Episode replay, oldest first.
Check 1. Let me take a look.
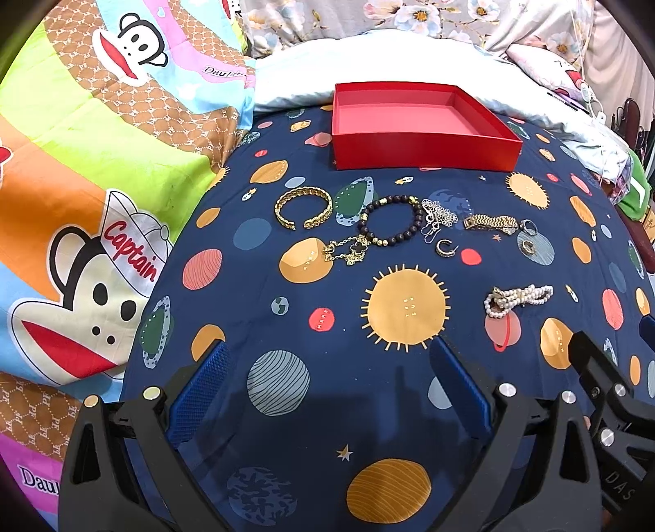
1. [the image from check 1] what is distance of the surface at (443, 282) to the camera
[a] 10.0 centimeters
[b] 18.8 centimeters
[b]
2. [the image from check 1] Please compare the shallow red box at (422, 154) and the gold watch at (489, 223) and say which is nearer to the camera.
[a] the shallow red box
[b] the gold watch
[b]
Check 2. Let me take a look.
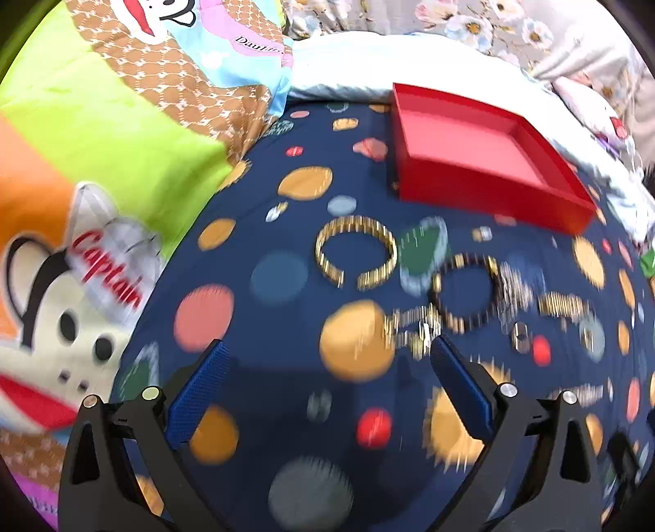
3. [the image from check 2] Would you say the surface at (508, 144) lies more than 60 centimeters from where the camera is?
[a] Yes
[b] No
[b]
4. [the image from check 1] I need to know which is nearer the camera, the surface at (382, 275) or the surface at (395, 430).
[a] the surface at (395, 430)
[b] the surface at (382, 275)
[a]
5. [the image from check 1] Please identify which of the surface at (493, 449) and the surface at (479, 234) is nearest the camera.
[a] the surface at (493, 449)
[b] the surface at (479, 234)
[a]
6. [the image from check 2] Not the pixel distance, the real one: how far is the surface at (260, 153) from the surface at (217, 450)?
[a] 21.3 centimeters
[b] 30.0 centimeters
[b]
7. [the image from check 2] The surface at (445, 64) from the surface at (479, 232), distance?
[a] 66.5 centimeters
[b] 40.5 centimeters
[a]
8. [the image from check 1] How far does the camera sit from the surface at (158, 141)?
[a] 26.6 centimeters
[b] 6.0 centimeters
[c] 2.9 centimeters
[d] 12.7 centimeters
[a]
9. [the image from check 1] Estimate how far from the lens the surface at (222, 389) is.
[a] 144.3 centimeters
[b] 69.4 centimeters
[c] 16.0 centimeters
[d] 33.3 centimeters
[c]
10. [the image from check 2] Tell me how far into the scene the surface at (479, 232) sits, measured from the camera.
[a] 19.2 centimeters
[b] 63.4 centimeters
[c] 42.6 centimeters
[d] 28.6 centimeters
[a]
